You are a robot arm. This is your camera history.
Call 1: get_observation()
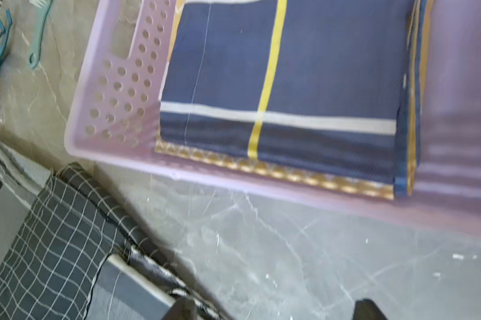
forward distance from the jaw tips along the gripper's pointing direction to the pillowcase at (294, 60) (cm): 17
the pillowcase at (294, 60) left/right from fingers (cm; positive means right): 2
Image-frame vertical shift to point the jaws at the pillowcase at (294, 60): up
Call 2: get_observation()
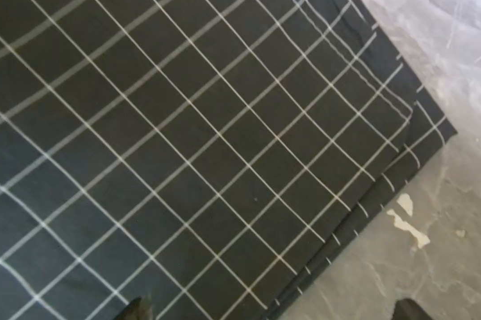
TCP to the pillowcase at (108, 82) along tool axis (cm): 6
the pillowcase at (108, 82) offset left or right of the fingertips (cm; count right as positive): -7
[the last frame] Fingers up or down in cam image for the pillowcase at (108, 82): up
